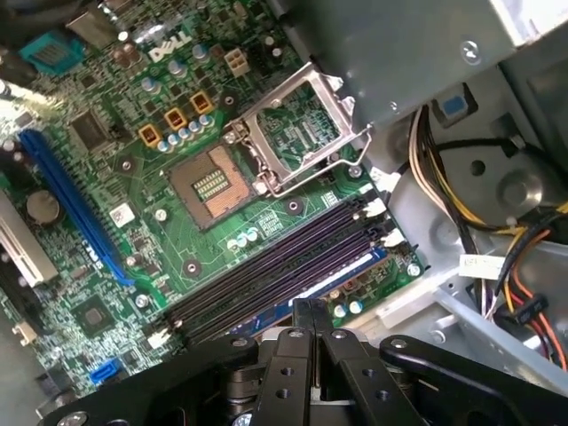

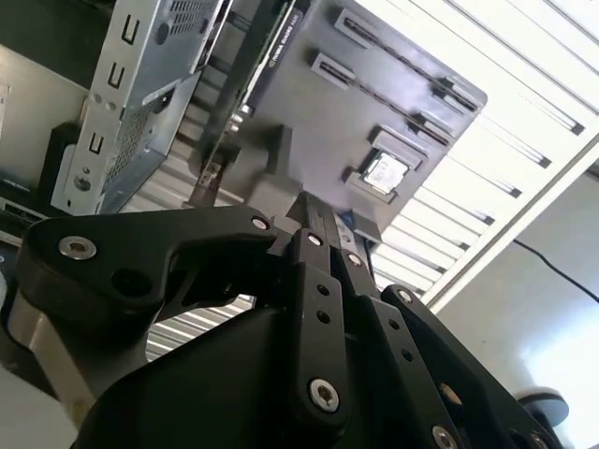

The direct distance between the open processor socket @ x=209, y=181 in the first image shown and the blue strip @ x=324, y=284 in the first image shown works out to 9 centimetres.
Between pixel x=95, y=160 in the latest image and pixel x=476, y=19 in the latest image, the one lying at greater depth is pixel x=476, y=19 in the latest image.
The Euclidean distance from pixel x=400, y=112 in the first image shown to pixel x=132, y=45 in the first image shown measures 16 centimetres.
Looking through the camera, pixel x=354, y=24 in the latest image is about 28 centimetres away.
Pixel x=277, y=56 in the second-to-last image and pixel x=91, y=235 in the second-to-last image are 15 centimetres apart.
